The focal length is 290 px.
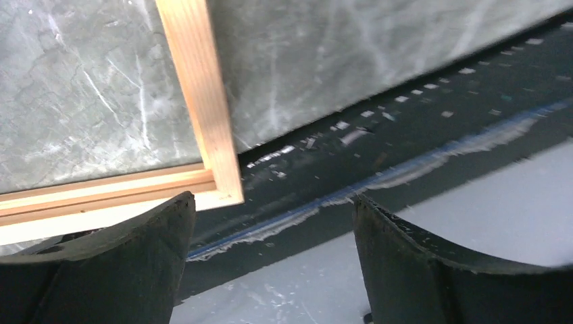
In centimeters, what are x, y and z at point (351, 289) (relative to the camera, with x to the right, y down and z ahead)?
(7.9, 15.1, 34.8)

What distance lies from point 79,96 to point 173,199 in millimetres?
70

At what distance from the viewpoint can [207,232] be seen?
0.22 meters

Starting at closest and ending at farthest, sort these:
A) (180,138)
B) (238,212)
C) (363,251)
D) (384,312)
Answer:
1. (384,312)
2. (363,251)
3. (180,138)
4. (238,212)

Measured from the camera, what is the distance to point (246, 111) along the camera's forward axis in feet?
0.53

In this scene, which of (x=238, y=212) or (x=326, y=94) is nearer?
(x=326, y=94)

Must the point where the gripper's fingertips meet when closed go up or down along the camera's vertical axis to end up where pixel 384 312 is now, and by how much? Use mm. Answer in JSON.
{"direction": "down", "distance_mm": 35}

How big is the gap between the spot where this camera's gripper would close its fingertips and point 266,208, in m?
0.07

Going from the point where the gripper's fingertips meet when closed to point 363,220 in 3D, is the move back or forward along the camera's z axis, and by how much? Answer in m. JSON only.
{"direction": "back", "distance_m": 0.019}

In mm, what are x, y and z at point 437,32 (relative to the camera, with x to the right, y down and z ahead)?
(81, -71, 155)

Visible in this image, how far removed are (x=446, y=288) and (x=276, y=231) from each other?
0.584 ft

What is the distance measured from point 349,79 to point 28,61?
151mm

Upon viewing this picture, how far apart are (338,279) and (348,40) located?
0.26 meters

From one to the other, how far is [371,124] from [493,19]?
84mm

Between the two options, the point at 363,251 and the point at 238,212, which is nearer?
the point at 363,251

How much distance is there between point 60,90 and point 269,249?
18.2cm

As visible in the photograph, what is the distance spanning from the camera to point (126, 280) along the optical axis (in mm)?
84

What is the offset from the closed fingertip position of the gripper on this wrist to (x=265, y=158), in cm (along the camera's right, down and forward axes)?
(-0.7, -2.1, 3.8)

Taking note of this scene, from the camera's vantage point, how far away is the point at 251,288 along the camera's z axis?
29.2 cm

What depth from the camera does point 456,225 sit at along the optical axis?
29.5 cm

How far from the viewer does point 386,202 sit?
24.0 centimetres

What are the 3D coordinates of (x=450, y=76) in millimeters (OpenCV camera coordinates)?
(100, -53, 175)

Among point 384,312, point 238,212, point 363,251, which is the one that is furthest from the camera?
point 238,212

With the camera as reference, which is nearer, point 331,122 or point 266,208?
point 331,122

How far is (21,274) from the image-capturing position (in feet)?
0.17

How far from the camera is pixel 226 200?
0.17 m

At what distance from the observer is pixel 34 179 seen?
0.533 ft
